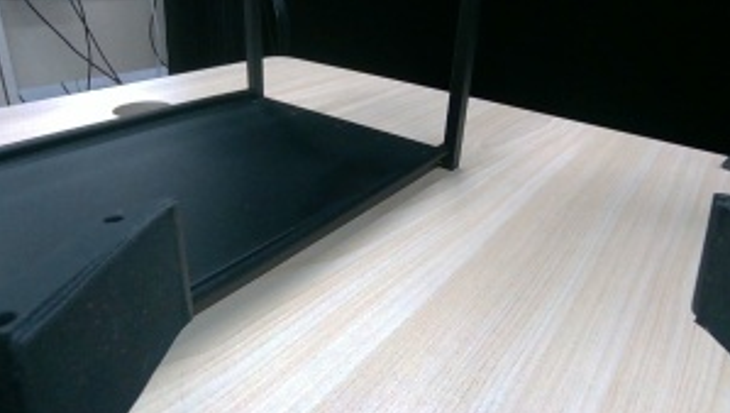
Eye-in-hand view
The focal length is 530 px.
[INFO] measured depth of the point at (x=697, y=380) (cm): 20.6
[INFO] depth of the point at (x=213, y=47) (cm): 143.9
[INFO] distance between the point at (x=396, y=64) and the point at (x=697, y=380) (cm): 111.6
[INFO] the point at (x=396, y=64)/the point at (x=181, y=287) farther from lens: point at (x=396, y=64)
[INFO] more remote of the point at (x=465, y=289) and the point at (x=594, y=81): point at (x=594, y=81)
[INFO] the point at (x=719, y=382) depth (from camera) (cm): 20.5
